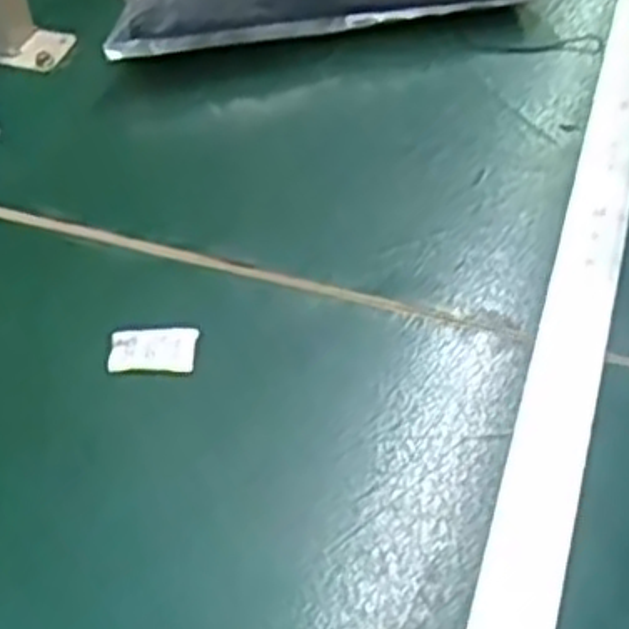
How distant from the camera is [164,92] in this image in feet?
2.12

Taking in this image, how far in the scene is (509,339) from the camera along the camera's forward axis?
1.621 ft

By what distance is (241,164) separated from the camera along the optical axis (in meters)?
0.60

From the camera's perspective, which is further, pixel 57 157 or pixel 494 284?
pixel 57 157

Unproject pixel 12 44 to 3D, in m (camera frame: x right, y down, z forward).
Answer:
(-0.189, -0.170, 0.668)

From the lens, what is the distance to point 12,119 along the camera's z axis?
621 mm

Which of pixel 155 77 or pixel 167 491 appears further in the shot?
pixel 155 77

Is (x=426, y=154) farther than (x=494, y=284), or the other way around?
(x=426, y=154)

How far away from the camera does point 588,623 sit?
40.6cm

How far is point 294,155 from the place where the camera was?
602 mm

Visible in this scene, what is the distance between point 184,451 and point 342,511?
0.08 meters

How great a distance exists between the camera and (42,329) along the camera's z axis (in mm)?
518

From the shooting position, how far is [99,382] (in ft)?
1.64

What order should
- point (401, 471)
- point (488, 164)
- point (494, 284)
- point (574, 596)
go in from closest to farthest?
point (574, 596) → point (401, 471) → point (494, 284) → point (488, 164)

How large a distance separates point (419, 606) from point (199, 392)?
14.5cm

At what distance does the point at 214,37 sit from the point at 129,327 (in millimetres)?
214

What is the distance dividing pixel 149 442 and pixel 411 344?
12.9 cm

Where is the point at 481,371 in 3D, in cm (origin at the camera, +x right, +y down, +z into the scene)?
(7.6, 2.6, 48.3)

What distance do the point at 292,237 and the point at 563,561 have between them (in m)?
0.22

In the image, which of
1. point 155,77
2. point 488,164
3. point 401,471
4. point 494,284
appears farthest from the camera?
point 155,77

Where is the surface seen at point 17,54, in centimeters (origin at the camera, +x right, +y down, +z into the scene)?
(-18.6, -16.3, 66.7)

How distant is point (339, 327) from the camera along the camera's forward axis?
0.51 m

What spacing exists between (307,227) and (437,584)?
0.22 metres
